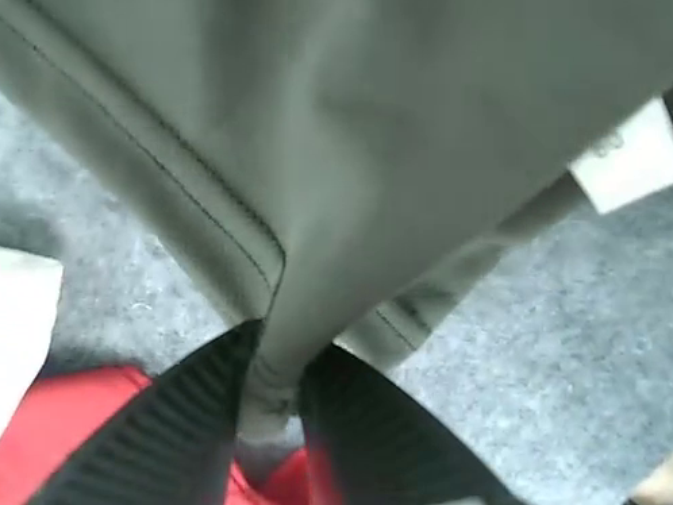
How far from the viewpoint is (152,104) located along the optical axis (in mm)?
136

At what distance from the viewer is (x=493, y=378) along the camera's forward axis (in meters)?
0.188

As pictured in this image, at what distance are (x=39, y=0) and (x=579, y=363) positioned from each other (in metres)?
0.172

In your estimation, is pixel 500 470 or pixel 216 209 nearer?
pixel 216 209

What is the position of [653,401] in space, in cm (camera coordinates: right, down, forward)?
(9.8, 4.6, 19.6)

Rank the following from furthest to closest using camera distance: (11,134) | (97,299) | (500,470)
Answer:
(500,470)
(97,299)
(11,134)

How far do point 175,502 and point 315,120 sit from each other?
8.2 cm

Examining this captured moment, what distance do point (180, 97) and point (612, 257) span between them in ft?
0.400

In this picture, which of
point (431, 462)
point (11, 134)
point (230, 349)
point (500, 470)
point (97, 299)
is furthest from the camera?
point (500, 470)

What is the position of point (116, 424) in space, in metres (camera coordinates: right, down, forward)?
(-0.035, 0.027, 0.096)

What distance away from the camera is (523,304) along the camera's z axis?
0.579ft

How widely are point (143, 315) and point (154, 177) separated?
0.152 ft

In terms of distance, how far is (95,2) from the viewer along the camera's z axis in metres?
0.125

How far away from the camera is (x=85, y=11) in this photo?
126 mm

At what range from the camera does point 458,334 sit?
179 millimetres

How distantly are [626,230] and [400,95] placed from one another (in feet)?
0.263

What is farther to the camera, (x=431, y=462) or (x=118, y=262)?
(x=118, y=262)

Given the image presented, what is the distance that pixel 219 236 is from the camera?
0.147 m

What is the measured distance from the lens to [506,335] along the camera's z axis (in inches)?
7.12

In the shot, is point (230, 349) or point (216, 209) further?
point (216, 209)

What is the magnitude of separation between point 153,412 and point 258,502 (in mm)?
91

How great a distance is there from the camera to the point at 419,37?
127 millimetres

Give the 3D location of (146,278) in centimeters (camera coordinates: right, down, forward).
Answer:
(-5.1, 0.7, 16.3)
